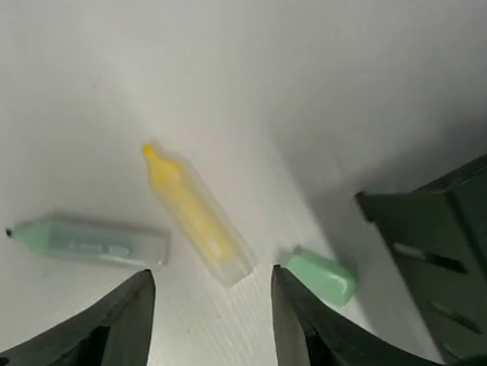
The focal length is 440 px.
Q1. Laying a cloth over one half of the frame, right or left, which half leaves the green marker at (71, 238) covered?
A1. Left.

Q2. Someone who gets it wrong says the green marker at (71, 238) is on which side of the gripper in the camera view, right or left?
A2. Right.

